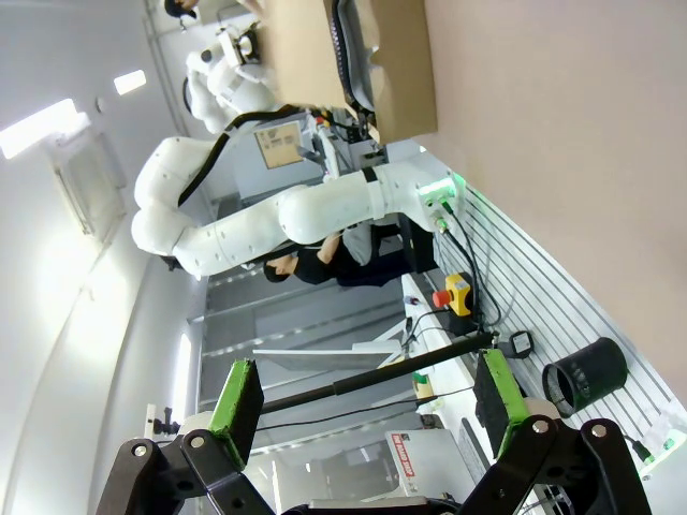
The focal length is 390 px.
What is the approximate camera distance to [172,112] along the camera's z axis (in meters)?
4.94

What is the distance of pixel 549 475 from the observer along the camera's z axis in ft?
0.26

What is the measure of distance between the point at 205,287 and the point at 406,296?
12.338 ft

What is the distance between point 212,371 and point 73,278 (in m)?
1.64

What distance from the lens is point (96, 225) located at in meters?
2.46

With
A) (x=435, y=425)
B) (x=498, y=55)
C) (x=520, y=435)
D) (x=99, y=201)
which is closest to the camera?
(x=520, y=435)

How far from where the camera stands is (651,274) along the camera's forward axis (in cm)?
20.4

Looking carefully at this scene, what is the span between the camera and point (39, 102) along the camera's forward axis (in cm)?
192.5

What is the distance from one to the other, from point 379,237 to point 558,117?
9.393ft

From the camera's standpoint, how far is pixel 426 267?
8.174 ft

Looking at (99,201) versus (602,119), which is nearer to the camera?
(602,119)

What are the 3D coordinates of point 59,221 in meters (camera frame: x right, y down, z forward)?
(-1.828, -0.284, 2.033)

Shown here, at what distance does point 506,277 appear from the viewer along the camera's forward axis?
2.376 ft

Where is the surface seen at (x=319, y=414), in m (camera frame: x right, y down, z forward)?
(-0.189, 1.166, 2.899)

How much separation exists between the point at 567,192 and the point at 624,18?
0.506 feet

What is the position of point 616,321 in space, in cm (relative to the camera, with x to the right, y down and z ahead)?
(21.3, 4.3, 25.0)

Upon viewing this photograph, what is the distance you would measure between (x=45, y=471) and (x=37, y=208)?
4.929 ft

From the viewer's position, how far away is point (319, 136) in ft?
9.14

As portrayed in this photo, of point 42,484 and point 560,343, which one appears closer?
point 560,343

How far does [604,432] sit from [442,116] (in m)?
0.46

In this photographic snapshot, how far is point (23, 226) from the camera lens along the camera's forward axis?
166.7cm

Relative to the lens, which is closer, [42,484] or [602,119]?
[602,119]

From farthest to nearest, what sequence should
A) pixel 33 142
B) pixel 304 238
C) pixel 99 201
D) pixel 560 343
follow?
pixel 99 201 → pixel 33 142 → pixel 304 238 → pixel 560 343
